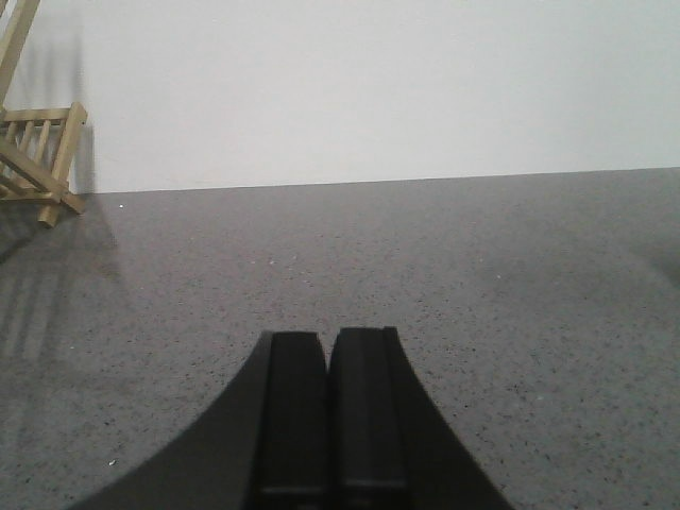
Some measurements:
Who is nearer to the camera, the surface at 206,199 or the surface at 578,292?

the surface at 578,292

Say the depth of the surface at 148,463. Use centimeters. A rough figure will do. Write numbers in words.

seven centimetres

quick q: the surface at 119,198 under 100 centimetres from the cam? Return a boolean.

true

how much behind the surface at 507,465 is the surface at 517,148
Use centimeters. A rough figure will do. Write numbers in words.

forty-five centimetres

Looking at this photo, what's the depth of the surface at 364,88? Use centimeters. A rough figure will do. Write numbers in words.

sixty-eight centimetres

